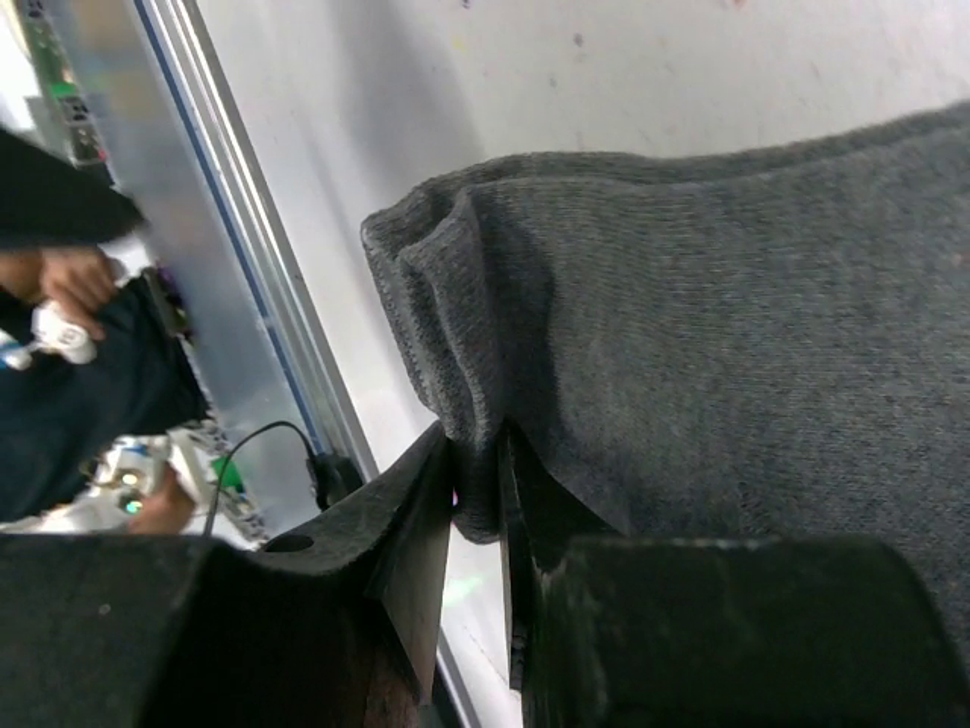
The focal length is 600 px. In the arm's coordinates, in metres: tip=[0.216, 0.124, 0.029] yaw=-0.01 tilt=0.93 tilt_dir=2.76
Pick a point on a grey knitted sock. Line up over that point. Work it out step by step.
Grey knitted sock: pixel (722, 342)
Spot straight below the gripper: (519, 413)
Gap right in the image: about 0.051 m
Gap up in the image: about 0.045 m
Image right, in the arm's axes = (cos(yaw), sin(yaw)) = (cos(-0.01), sin(-0.01)) = (1.000, -0.010)
Image up, in the arm's axes = (-sin(yaw), cos(yaw)) = (0.010, 1.000)
Move = gap right * image right + gap up * image up = 0.051 * (1.000, -0.010) + 0.045 * (0.010, 1.000) = (0.051, 0.044) m
Goal = tip + move = (0.216, 0.124) + (0.051, 0.044) = (0.267, 0.168) m
Length of the move = sqrt(0.051^2 + 0.044^2) = 0.067 m
Lined up already (within 0.02 m)? 0.067 >= 0.02, so no
